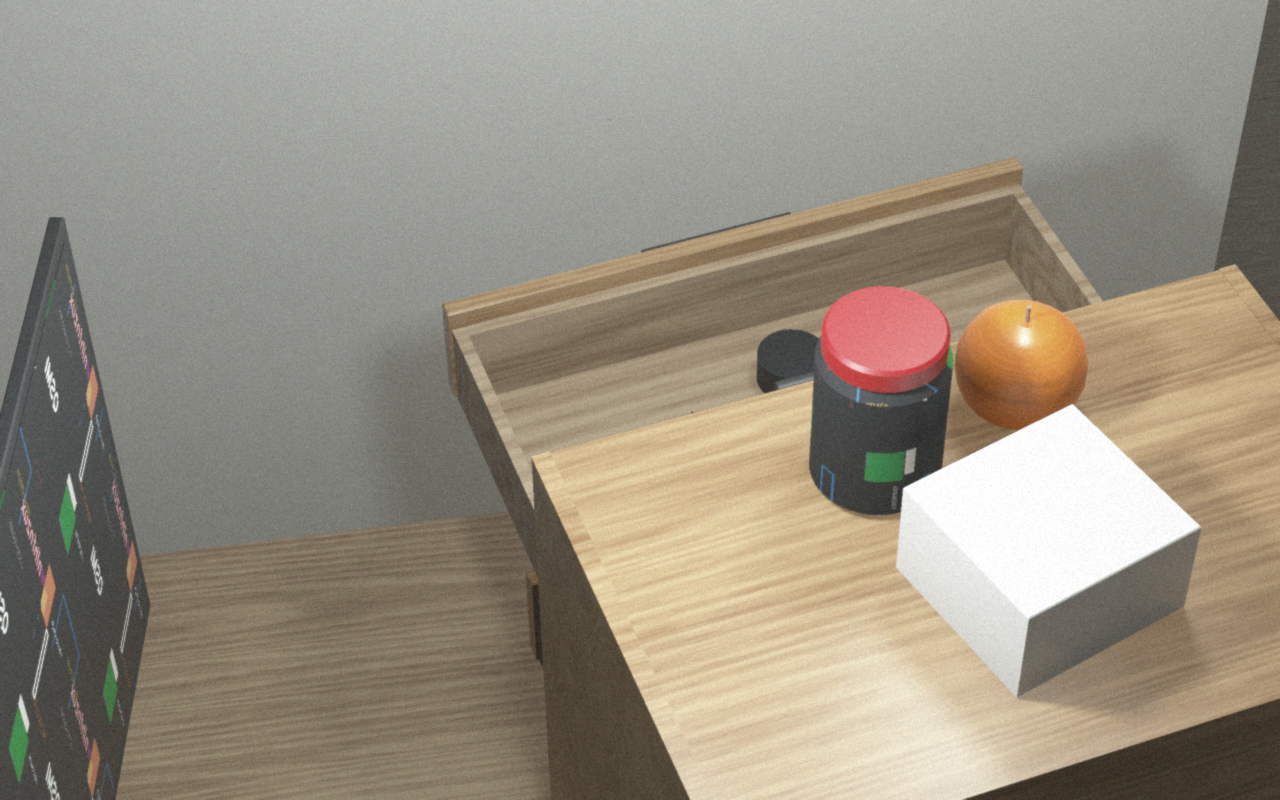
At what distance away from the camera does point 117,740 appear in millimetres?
1504

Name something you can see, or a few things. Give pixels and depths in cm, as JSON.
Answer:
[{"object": "jar", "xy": [879, 398], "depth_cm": 127.6}]

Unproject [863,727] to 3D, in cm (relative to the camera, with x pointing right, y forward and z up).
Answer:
(10.6, 124.7, -15.5)

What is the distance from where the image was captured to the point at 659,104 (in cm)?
196.8

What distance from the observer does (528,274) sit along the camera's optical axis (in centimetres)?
207.1

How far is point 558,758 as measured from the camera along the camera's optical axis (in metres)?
1.53

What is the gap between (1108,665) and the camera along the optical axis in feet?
4.17

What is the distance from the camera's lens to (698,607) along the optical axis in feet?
4.26

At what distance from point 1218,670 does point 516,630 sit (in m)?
0.59

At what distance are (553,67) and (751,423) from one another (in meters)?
0.61

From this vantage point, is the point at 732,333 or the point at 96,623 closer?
the point at 96,623

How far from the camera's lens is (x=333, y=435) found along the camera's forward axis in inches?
85.28

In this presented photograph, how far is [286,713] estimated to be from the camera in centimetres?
169.6

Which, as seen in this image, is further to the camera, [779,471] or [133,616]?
[133,616]

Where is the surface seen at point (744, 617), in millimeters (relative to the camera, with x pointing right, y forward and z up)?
(51, 1295, -107)

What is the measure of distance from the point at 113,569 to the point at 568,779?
0.938 feet

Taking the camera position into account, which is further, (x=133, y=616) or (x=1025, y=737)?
(x=133, y=616)

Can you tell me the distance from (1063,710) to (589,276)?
48.0 cm
